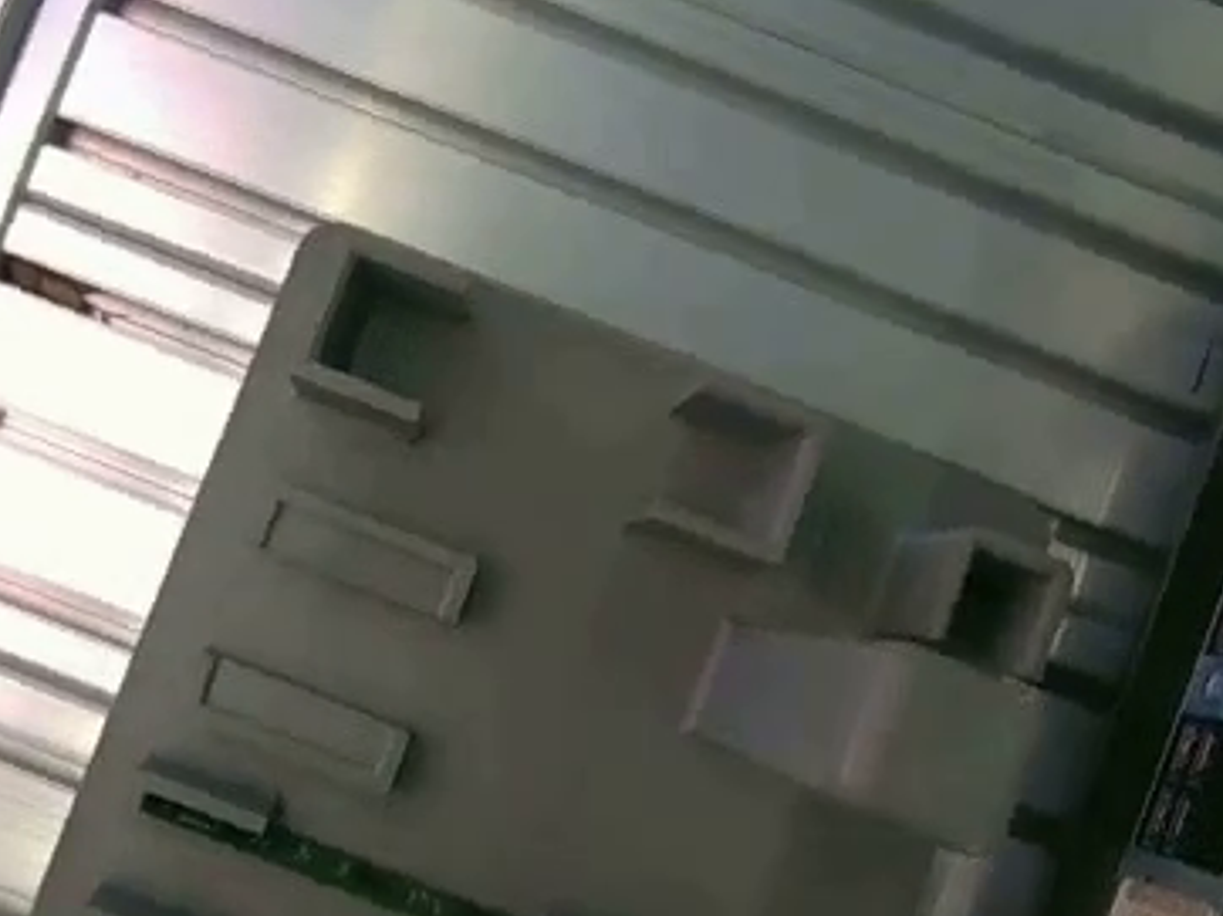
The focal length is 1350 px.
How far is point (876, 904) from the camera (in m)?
0.355
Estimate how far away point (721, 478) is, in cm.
35.5
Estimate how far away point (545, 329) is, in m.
0.357
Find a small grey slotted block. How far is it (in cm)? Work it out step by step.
Location: (886, 728)
Edges: (836, 800), (897, 642)
Span in pixels = √((897 − 836)² + (800 − 642)²) = 169 px
Physical span ≈ 2.8 cm
Distance = focal length × physical span / span in pixels = 1350 × 2.8 / 169 = 22.4 cm
